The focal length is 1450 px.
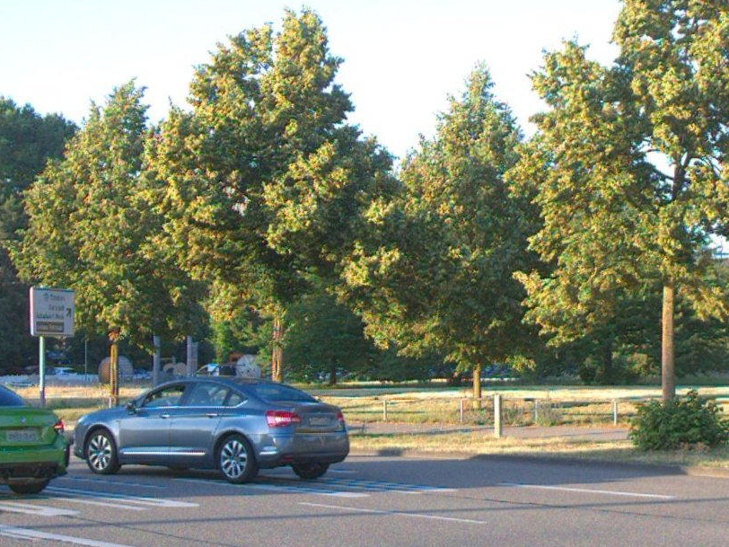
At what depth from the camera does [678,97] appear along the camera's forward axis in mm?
24985

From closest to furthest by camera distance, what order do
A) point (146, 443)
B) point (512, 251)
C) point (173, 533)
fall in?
point (173, 533) → point (146, 443) → point (512, 251)

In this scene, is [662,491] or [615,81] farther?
[615,81]

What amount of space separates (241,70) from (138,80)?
43.3 ft

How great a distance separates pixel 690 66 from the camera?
95.4 ft

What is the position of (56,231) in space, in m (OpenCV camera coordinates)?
(-9.99, -1.30, 47.36)

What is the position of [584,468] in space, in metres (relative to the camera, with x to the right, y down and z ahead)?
(3.68, 3.10, 24.06)

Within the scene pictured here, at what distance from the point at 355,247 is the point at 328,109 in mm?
3323

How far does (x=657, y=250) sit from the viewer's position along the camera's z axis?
25.5 meters

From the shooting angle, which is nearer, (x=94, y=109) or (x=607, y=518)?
(x=607, y=518)

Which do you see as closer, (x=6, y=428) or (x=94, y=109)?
(x=6, y=428)

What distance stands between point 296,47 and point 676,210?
1124 cm

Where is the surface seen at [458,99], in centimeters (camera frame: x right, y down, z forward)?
(264, -466, 4104)

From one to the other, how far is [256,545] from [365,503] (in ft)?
14.9

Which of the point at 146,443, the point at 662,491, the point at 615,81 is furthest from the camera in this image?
the point at 615,81

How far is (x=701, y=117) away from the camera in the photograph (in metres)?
25.6

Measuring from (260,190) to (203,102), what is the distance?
276 centimetres

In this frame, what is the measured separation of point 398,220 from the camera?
32.6 metres

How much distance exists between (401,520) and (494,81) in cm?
2670

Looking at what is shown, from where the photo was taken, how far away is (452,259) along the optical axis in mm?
33221

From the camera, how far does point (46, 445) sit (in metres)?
16.8

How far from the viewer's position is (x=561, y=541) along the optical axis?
43.8ft

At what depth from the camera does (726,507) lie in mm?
17183
